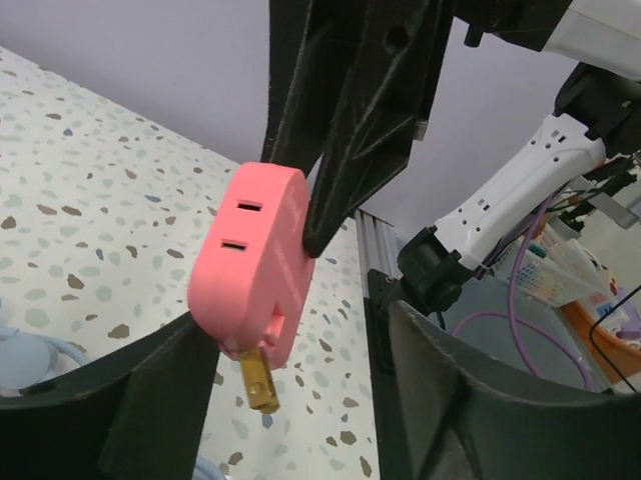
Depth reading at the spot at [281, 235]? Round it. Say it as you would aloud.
eleven centimetres

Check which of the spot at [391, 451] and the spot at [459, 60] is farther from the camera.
the spot at [459, 60]

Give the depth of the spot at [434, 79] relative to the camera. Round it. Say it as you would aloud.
eighteen centimetres

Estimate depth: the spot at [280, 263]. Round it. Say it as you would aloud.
twelve centimetres

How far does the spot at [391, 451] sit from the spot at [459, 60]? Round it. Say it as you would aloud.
fifty-nine centimetres

